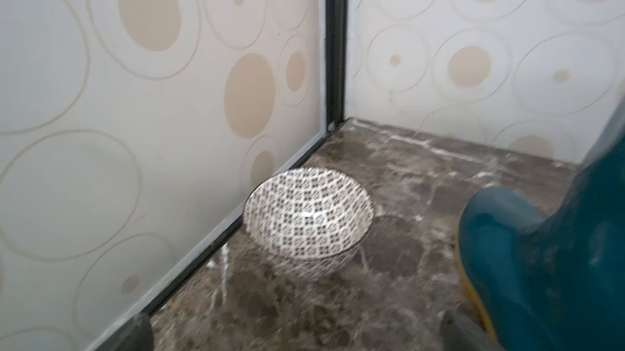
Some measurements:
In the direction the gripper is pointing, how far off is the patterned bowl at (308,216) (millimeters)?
approximately 195 millimeters

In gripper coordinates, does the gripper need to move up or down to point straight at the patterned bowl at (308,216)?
down

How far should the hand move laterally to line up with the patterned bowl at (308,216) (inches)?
right 0.5 inches

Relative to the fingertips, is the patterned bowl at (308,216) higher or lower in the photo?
higher

